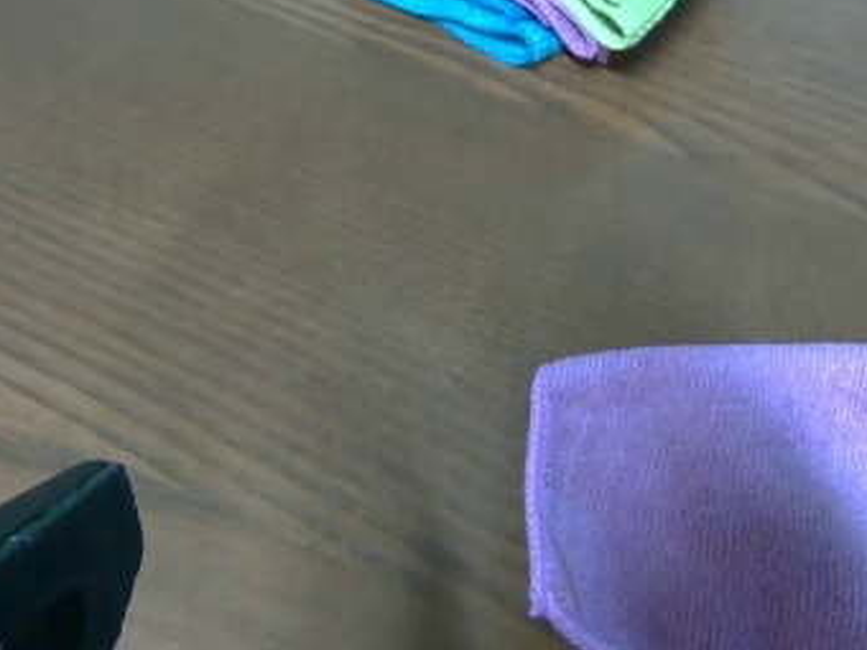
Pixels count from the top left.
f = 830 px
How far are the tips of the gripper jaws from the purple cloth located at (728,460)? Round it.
The purple cloth located at (728,460) lies roughly 0.13 m from the fingertips.
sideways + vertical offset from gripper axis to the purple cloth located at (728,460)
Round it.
To center the purple cloth located at (728,460) on the tool axis, the gripper moves 0.06 m to the right and 0.08 m down.
